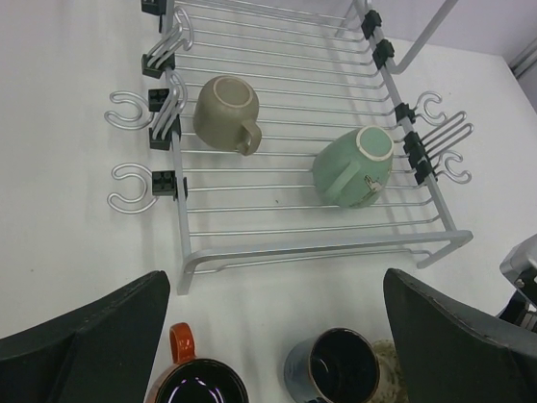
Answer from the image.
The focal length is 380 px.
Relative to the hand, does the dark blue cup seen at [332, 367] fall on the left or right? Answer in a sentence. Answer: That's right.
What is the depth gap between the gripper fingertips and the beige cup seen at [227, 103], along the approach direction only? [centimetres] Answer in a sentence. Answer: I'd say 24.7 cm.
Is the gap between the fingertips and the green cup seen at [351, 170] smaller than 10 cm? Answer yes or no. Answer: No.
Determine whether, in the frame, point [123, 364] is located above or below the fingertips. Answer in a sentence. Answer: Point [123, 364] appears below the fingertips in the frame.
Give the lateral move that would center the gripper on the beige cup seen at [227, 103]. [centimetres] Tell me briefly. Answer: Should be 4.7 cm to the left.
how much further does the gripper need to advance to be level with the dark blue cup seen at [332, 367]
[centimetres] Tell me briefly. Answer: The dark blue cup seen at [332, 367]: 4.5 cm.
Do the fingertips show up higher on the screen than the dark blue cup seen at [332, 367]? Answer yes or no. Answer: Yes.
